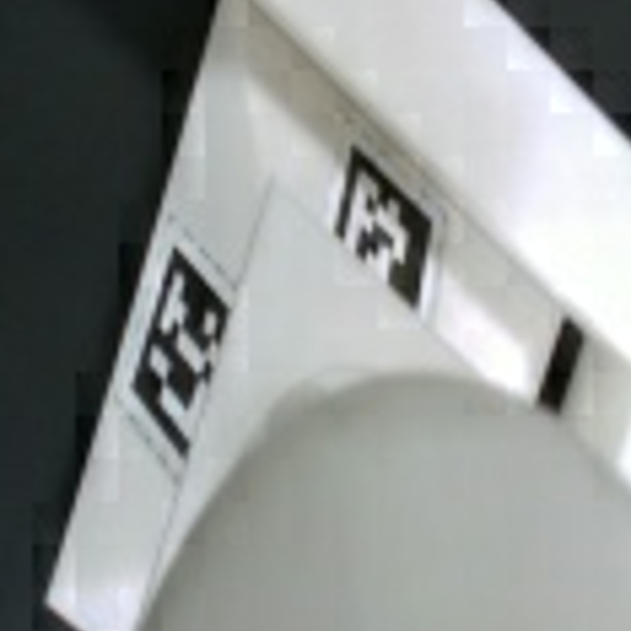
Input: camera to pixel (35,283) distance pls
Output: 7.4 inches
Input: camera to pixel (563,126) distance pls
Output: 6.5 inches
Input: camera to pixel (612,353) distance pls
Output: 6.9 inches
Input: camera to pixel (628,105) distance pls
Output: 7.8 inches
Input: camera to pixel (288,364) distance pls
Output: 5.2 inches
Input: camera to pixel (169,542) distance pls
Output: 5.2 inches
